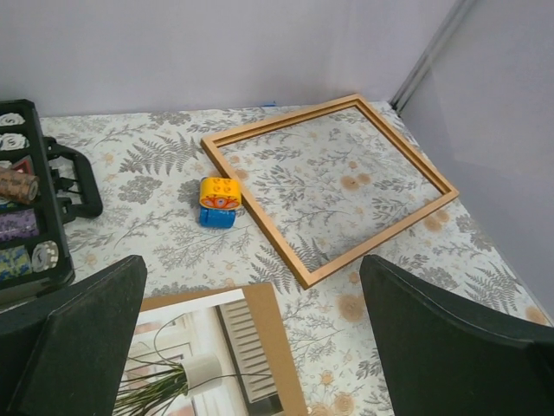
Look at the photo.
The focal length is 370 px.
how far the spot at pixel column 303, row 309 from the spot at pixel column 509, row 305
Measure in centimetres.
40.0 cm
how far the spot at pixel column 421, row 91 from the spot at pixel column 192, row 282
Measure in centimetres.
74.0 cm
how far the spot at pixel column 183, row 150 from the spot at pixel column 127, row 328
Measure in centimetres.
59.0 cm
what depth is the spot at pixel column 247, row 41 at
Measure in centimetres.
67.6 cm
